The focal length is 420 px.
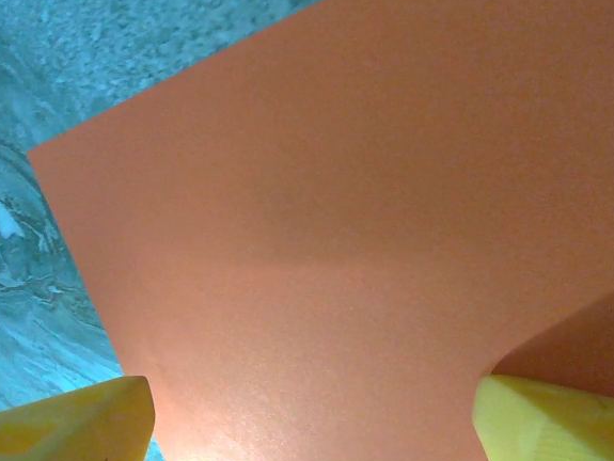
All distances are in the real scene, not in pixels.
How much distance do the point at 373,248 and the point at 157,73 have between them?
0.071 metres

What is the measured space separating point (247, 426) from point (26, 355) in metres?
0.165

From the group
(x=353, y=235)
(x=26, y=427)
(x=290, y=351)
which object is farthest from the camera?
(x=290, y=351)

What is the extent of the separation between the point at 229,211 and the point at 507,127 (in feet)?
0.227

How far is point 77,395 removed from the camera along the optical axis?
0.082 metres

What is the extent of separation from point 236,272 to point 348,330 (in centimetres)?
3.5

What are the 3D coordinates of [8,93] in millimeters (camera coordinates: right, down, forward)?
(-106, -49, 149)

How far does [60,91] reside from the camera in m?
0.132

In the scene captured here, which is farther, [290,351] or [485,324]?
[290,351]

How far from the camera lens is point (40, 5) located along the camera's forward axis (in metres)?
0.123

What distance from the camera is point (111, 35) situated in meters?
0.112

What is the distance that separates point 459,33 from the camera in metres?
0.069

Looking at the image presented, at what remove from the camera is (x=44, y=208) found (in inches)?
6.45

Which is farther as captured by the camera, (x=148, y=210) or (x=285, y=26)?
(x=148, y=210)

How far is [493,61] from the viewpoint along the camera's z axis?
0.068m

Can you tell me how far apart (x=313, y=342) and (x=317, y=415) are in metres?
0.026

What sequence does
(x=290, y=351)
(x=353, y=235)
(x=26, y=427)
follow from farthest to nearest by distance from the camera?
(x=290, y=351)
(x=353, y=235)
(x=26, y=427)

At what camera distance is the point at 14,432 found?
0.234 ft

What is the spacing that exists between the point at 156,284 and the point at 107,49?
2.82 inches

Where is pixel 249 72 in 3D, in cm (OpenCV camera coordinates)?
(-1.3, -3.5, 9.3)

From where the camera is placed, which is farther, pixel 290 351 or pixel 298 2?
pixel 290 351

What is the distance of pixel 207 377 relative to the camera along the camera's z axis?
0.142 m

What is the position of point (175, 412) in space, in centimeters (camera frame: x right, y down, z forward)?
(-5.1, 7.1, 16.1)
